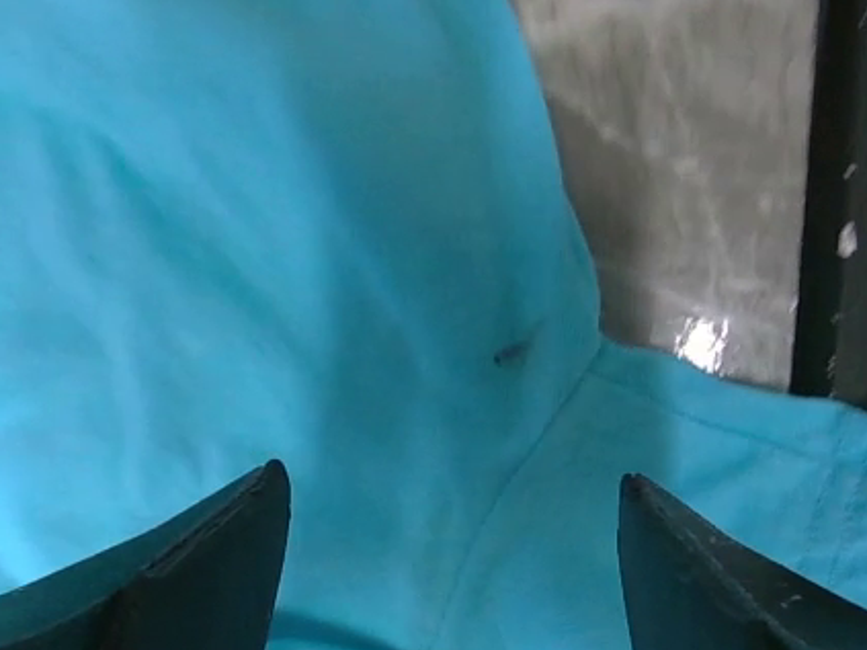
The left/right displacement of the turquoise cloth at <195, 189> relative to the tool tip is 5.5 centimeters left.
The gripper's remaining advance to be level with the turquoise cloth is 5.8 centimeters.
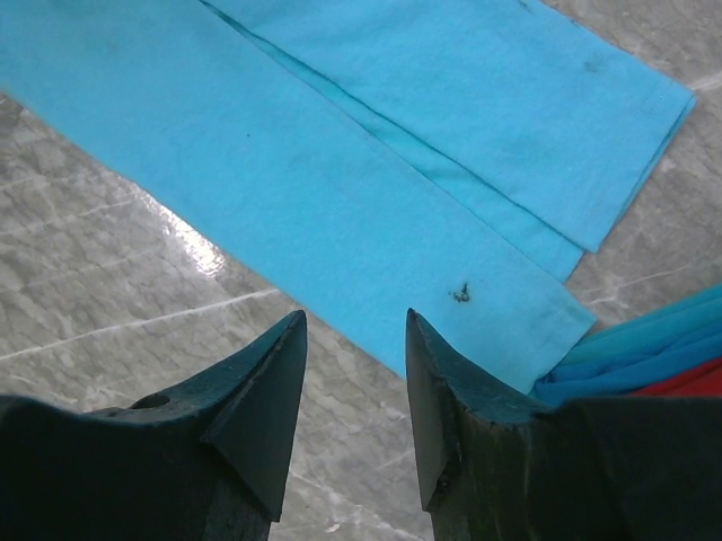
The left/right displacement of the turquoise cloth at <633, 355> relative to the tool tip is 14.8 centimeters right.
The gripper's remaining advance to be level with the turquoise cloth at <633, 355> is 3.7 centimeters.
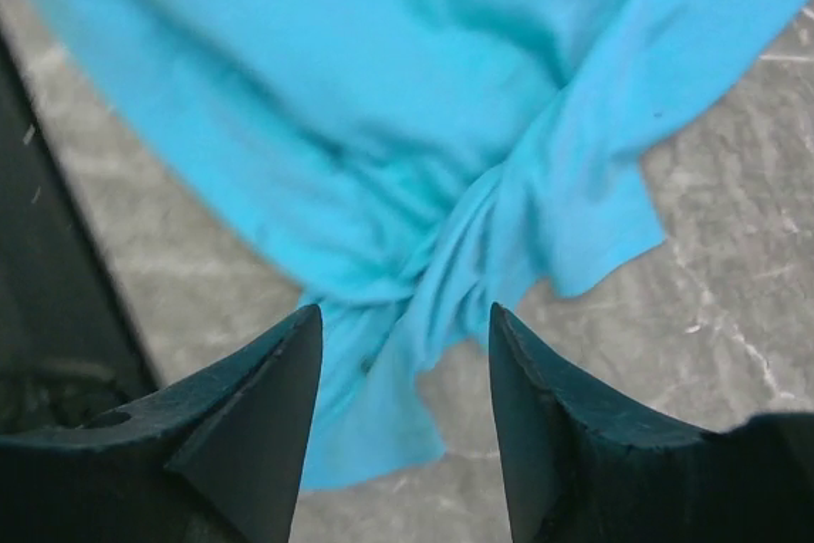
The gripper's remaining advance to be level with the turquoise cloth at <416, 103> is 14.5 centimeters.
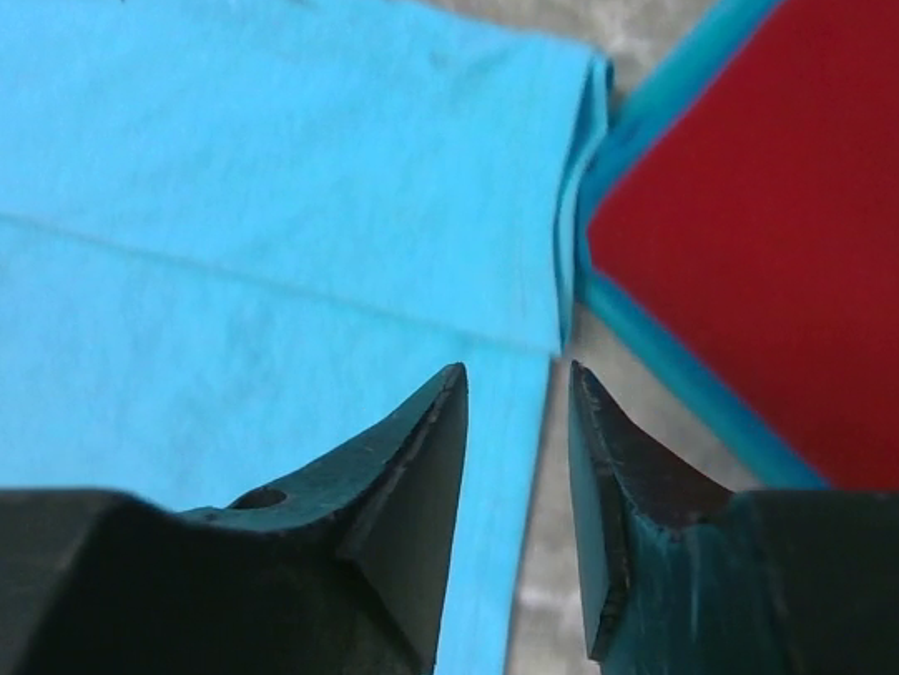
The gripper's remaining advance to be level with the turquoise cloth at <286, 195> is 8.5 centimeters.
